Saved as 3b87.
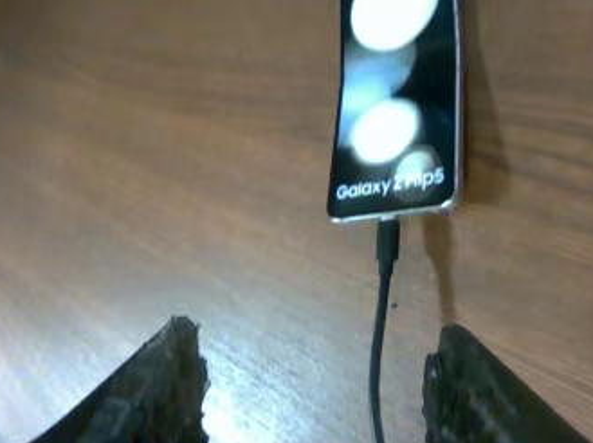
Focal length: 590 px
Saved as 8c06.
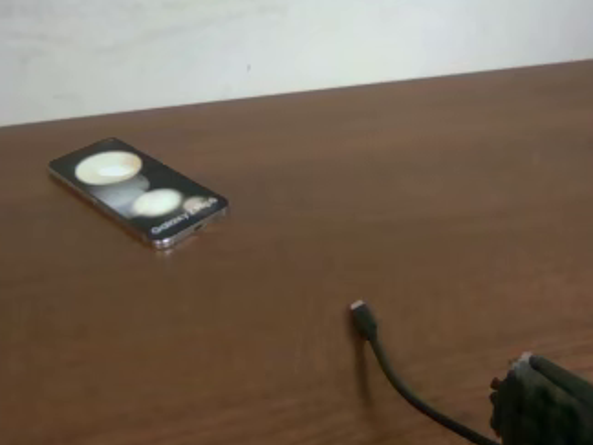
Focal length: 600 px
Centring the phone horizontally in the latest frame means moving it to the right.
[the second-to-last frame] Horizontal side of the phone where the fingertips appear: left
